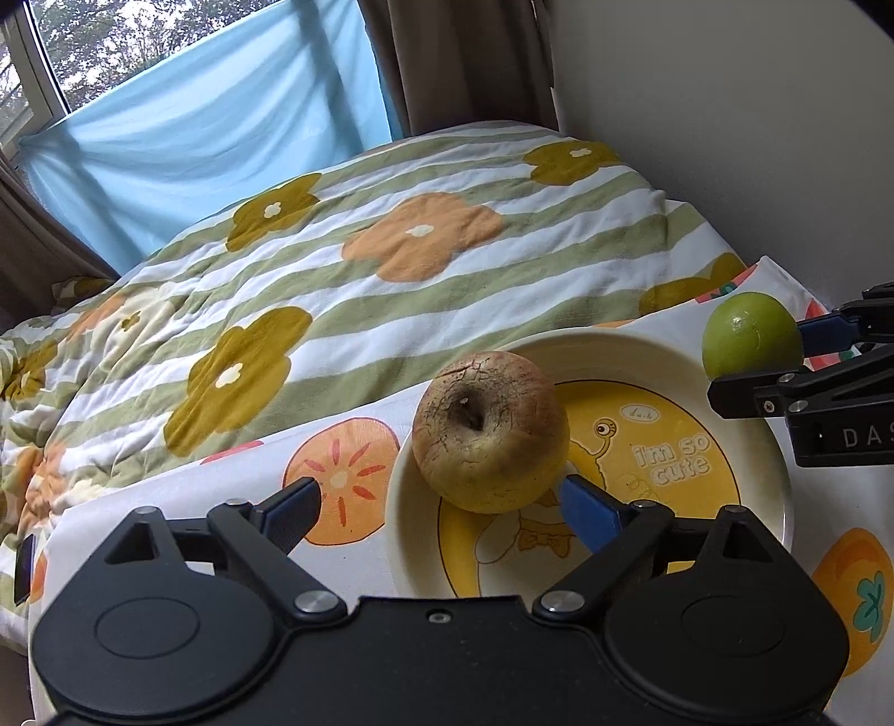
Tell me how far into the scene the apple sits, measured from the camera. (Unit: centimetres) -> around 16.9cm
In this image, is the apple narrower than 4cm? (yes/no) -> no
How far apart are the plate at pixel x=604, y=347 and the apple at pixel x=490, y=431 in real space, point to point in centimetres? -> around 10.2cm
